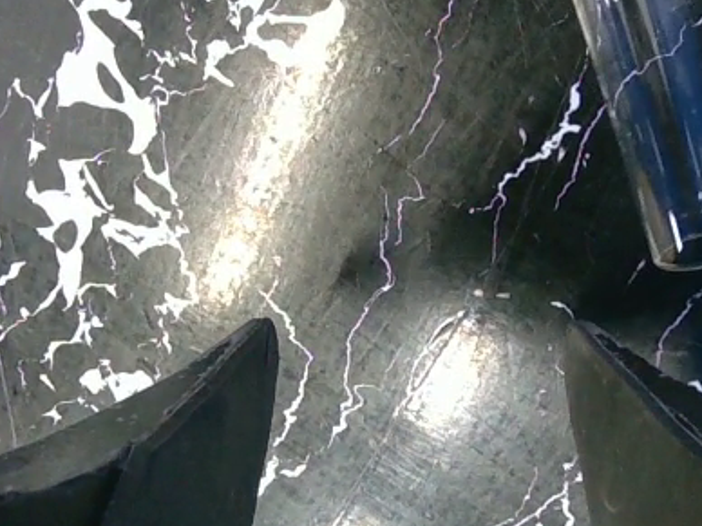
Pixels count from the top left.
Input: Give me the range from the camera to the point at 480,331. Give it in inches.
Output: Looks like 6.3 in.
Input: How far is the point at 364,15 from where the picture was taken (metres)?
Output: It's about 0.143 m away.
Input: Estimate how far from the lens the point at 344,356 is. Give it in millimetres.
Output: The point at 344,356 sits about 173 mm away.
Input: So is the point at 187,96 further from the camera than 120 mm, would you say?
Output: yes
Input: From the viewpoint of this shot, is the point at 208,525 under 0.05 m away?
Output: no
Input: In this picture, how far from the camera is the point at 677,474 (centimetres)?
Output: Looks like 7.9 cm.
